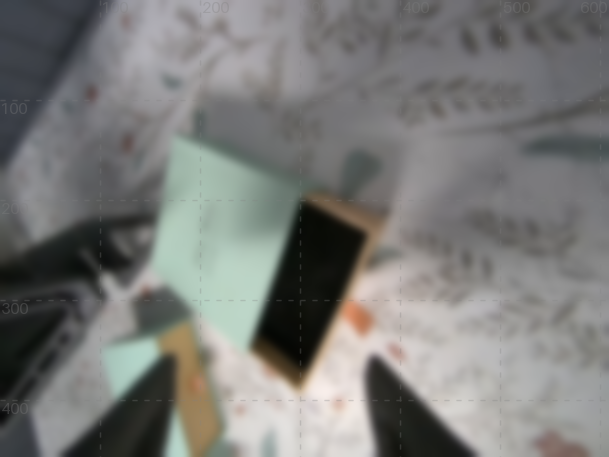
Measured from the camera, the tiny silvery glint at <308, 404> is 168 mm away.
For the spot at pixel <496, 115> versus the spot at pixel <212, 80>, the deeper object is the spot at pixel <212, 80>.
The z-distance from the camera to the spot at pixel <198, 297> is 139 mm.
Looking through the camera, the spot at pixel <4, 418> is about 97 mm away.
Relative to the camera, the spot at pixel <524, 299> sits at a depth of 116 mm.
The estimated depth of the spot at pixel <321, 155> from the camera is 143 mm.
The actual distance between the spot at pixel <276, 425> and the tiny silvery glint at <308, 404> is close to 36 mm.
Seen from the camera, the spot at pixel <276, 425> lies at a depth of 181 mm.
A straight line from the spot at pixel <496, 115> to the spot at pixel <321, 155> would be 74 mm long.
